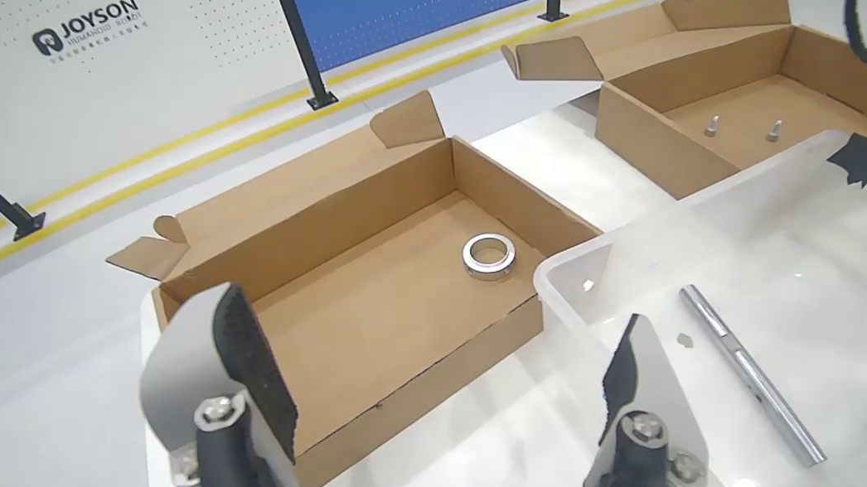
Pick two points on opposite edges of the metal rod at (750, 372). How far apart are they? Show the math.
True span ≈ 15.0 cm
Edges: (686, 285), (817, 463)
Span in pixels = sqrt((817 - 686)^2 + (463 - 285)^2) = 221 px
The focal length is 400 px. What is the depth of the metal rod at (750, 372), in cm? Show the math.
Distance from the camera = focal length * true span / span in pixels = 400 * 15.0 / 221 = 27.1 cm
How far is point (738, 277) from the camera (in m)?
0.333
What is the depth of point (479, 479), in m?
0.275
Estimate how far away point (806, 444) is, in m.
0.242
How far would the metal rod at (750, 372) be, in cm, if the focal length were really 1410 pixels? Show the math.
Distance from the camera = focal length * true span / span in pixels = 1410 * 15.0 / 221 = 95.7 cm
